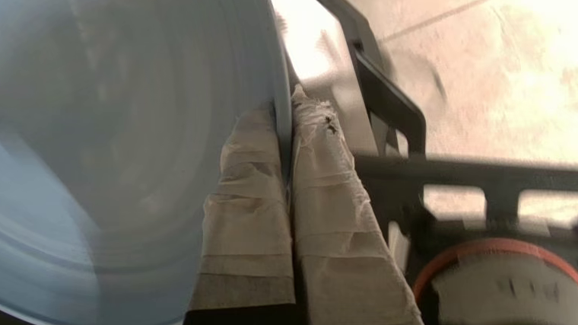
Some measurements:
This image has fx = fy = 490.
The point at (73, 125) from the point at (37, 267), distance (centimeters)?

about 6.3 centimeters

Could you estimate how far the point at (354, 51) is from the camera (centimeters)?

about 47.5 centimeters

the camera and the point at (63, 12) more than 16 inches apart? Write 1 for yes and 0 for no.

0

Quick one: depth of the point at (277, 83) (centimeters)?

about 12.7 centimeters

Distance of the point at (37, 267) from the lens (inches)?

about 7.8 inches

